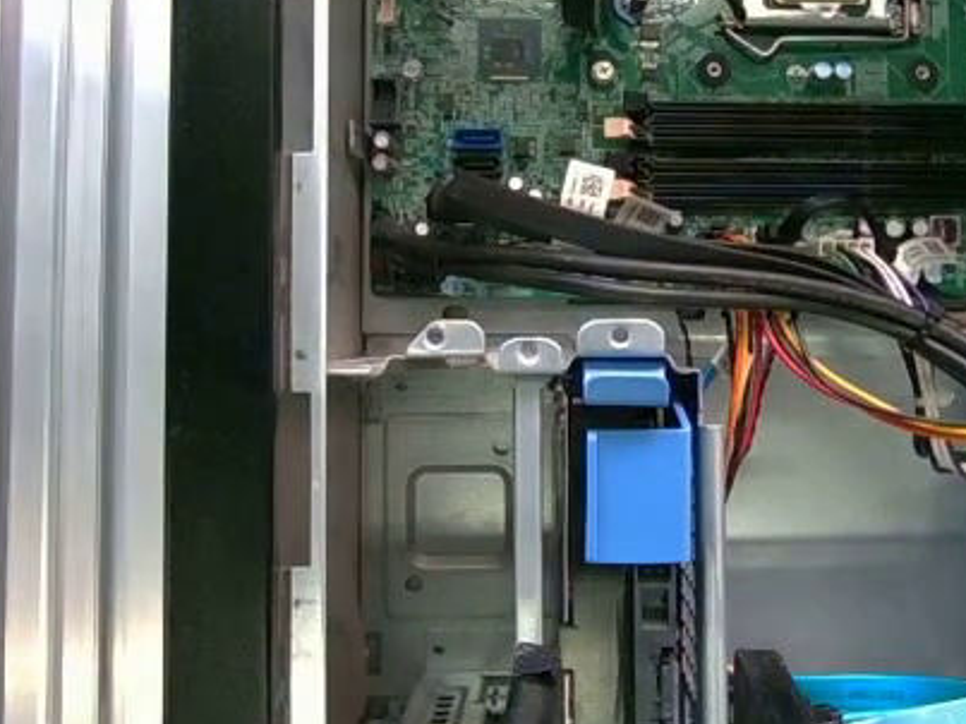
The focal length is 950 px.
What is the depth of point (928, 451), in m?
0.293
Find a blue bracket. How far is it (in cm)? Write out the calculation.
Location: (638, 485)
Edges: (636, 361), (641, 565)
Span in the image = √((641 - 636)² + (565 - 361)²) = 204 px
Actual span ≈ 4.0 cm
Distance from the camera = focal length × actual span / span in the image = 950 × 4.0 / 204 = 18.6 cm
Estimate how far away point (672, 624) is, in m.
0.190
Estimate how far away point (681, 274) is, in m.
0.259
